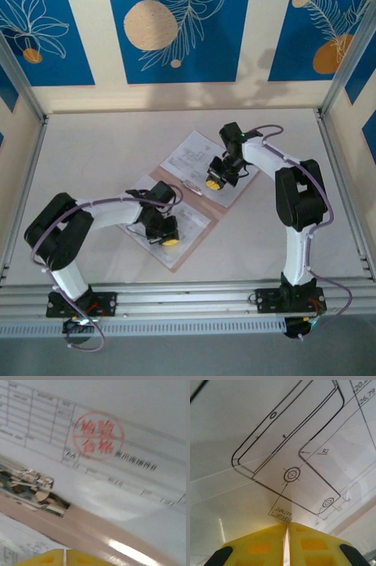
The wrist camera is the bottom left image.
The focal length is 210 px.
finger alignment to the red stamp at column 99, row 434: right by 2 centimeters; up by 5 centimeters
